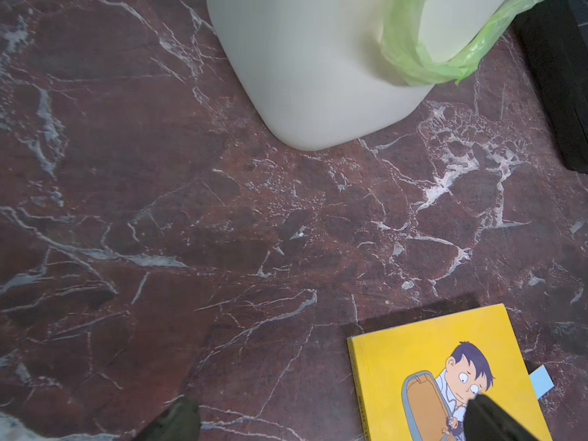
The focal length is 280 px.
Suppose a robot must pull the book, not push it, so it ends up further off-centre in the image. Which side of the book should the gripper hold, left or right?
right
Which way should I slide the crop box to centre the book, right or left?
right
